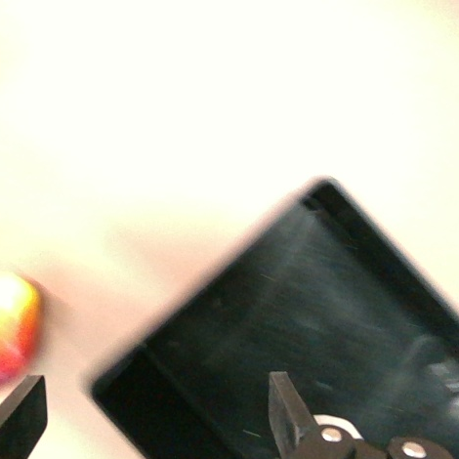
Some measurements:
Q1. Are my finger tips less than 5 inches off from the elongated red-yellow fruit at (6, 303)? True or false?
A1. False

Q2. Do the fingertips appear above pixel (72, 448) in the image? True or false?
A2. True

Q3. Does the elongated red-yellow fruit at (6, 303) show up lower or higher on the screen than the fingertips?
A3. Higher

